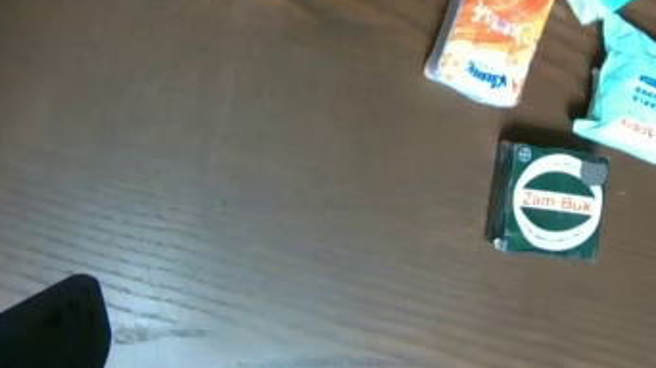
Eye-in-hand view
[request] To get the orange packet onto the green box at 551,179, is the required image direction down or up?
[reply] Down
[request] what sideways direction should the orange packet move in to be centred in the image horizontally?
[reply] Left
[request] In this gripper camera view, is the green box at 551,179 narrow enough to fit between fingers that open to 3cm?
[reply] No
